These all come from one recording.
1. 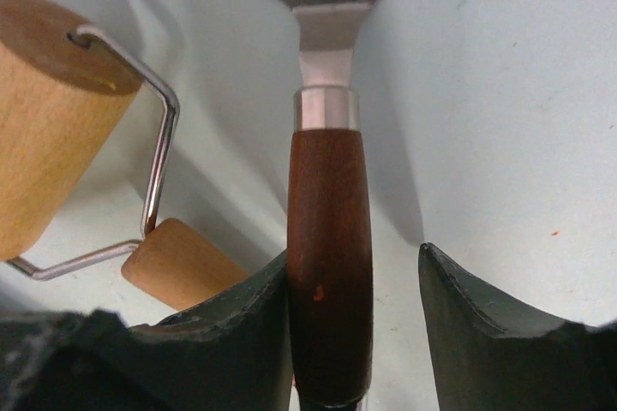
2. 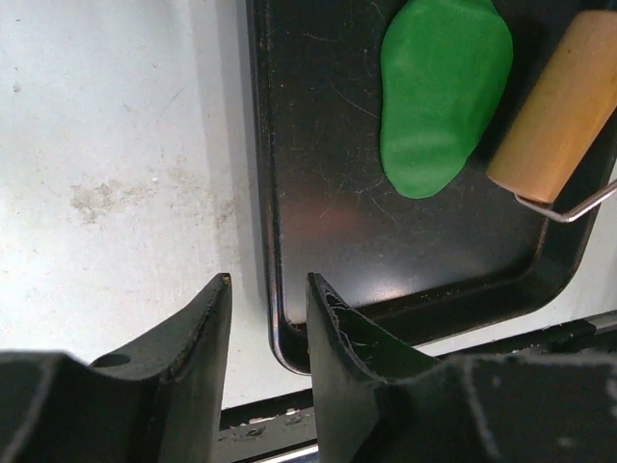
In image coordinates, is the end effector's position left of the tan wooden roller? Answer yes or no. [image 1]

No.

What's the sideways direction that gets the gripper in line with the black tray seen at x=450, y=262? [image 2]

right

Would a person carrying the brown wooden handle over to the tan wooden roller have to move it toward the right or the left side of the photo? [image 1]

left

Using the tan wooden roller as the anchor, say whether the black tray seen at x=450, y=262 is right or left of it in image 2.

left

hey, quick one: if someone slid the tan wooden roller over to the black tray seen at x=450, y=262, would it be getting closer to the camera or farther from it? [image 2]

farther

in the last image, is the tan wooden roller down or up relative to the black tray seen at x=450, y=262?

up

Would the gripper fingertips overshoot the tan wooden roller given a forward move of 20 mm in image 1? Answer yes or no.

Yes.

